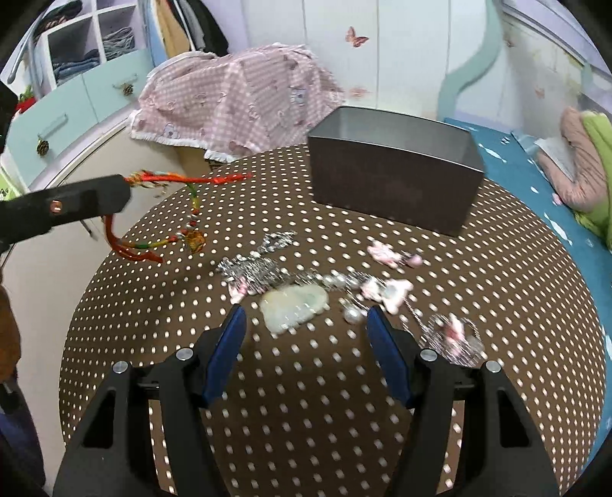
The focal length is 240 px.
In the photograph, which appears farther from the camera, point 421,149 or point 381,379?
point 421,149

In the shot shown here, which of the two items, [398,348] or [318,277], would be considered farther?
[318,277]

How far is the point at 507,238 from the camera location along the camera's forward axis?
0.553 ft

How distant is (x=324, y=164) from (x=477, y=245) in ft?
0.50

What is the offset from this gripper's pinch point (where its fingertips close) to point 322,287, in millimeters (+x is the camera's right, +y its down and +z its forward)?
(10, -11, 24)

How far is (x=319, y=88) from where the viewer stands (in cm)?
90.8

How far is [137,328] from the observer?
0.15 metres

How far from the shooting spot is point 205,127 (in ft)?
2.42

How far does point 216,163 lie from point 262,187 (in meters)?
0.76

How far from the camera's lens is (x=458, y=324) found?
0.11 metres

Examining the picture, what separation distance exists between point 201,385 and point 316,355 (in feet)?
0.27

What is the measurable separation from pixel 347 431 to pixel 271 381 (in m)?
0.05

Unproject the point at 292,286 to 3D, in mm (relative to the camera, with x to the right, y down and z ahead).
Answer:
(-9, 26, 161)

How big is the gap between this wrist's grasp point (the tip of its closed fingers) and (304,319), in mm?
16

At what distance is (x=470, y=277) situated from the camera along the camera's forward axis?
15.1 cm

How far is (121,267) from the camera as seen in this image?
0.20 meters

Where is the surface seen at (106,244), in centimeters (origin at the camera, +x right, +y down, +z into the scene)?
(-70.8, -1.7, 61.8)

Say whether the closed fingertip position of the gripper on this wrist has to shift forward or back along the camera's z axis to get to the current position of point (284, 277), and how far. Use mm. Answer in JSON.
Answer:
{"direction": "forward", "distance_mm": 42}

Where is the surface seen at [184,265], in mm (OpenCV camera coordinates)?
(-106, 14, 188)

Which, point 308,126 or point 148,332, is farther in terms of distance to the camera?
point 308,126

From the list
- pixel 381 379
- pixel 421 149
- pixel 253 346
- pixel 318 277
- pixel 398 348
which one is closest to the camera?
pixel 398 348

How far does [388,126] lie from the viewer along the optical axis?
0.708 feet

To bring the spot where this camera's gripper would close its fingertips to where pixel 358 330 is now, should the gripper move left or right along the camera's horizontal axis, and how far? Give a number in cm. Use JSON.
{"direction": "right", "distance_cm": 3.2}

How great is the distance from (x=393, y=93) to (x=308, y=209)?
132.8 cm

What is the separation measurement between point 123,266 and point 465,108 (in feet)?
5.30

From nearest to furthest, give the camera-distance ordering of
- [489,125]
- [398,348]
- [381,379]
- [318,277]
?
1. [398,348]
2. [381,379]
3. [318,277]
4. [489,125]

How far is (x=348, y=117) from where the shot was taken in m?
0.23
